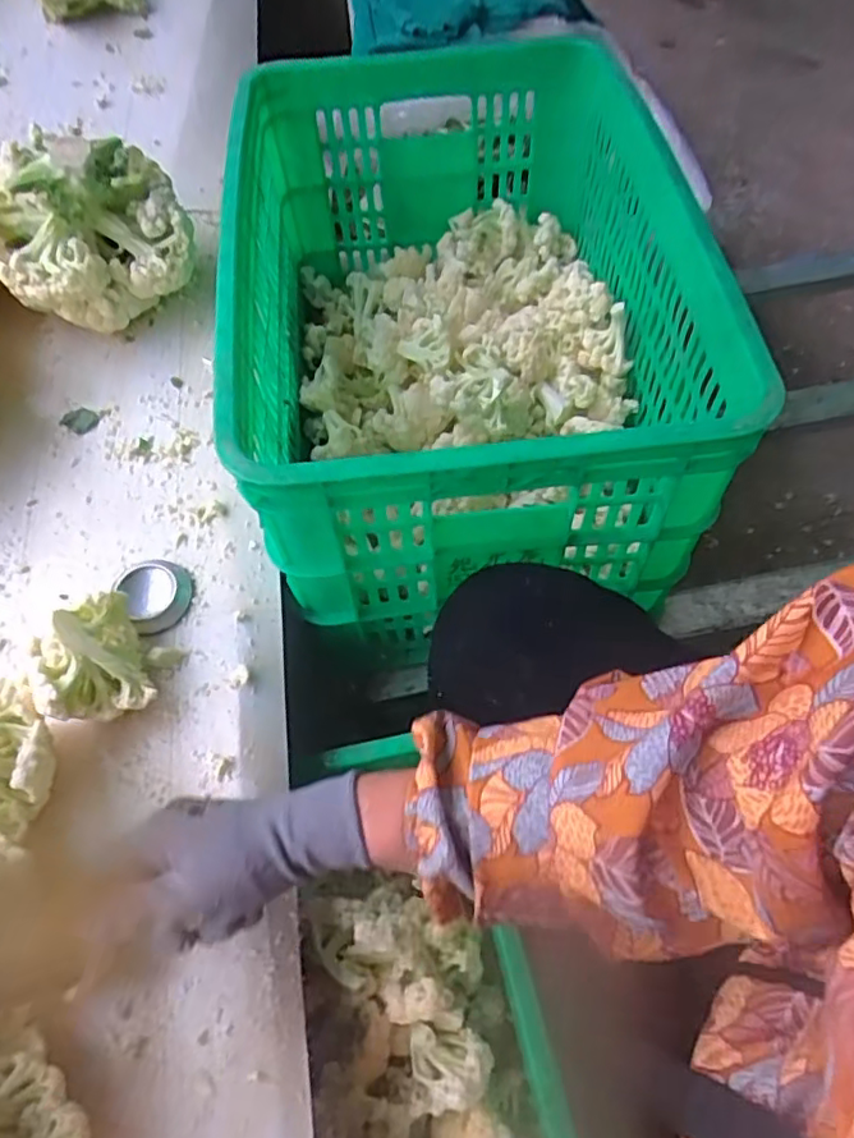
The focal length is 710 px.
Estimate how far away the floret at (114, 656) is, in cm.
49.0
